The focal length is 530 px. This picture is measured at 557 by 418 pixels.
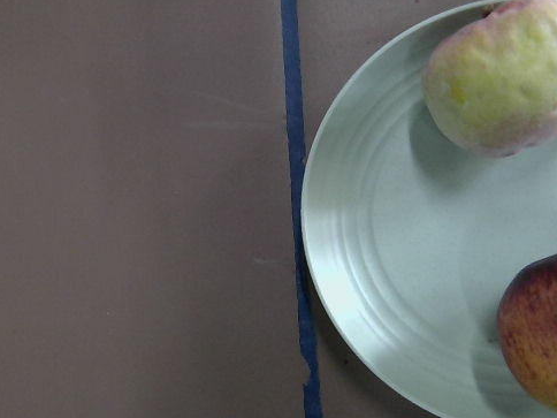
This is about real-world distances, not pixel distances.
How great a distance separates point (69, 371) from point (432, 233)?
234mm

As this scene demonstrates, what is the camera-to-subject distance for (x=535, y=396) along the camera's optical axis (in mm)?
242

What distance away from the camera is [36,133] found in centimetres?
34.7

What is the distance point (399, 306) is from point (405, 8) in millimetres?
179

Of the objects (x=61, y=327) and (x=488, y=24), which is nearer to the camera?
(x=488, y=24)

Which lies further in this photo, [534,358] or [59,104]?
[59,104]

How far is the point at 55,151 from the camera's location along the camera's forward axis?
1.127 feet

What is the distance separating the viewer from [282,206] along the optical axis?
322 millimetres

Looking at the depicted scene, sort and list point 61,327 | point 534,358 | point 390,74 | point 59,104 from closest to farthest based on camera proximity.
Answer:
point 534,358 → point 390,74 → point 61,327 → point 59,104

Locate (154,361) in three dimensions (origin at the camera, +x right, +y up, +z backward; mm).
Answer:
(-75, -93, -318)

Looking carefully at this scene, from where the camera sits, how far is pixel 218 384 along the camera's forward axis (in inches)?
12.27

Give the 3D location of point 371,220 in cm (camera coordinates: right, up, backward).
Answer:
(5.2, -0.7, -30.2)

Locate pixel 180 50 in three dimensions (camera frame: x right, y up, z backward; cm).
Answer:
(-6.3, 10.2, -34.3)

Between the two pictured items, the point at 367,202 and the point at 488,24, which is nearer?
the point at 488,24

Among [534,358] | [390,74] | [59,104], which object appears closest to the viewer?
[534,358]

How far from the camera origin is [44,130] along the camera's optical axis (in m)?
0.346

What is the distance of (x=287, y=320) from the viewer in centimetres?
31.2

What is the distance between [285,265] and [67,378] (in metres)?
0.154

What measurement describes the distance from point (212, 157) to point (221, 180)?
1.6 centimetres

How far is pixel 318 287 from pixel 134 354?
12.4 centimetres

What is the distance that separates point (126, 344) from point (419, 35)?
0.810 feet

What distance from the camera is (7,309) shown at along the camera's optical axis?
1.090ft

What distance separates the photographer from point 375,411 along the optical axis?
30.0 cm
